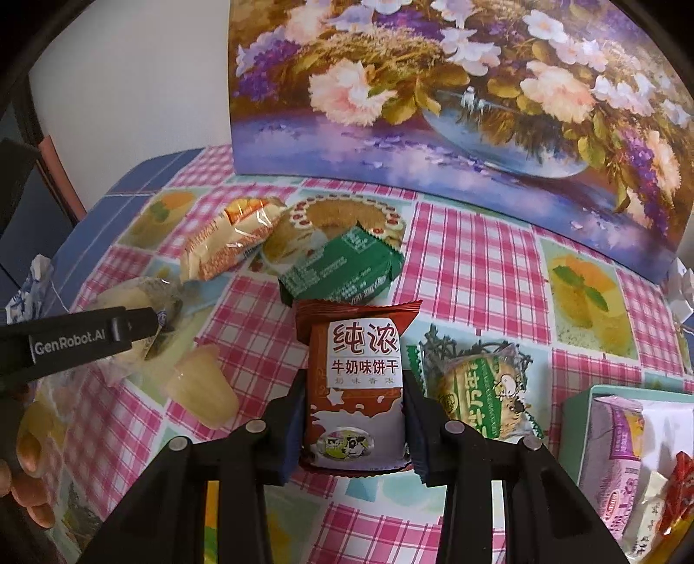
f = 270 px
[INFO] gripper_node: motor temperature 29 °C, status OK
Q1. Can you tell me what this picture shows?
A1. My black gripper is around an upright brown-red biscuit packet on a pink checked tablecloth, with other wrapped snacks scattered nearby and a flower painting behind.

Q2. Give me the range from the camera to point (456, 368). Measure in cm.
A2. 13.1

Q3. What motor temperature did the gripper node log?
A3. 29 °C

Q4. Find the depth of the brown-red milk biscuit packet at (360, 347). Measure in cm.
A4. 11.0

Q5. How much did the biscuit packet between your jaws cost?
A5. I can't tell what it cost from the photo.

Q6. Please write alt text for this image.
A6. A black robotic gripper at a brown-red snack packet on a checked tablecloth.

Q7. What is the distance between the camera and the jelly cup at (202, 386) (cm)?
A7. 12.2

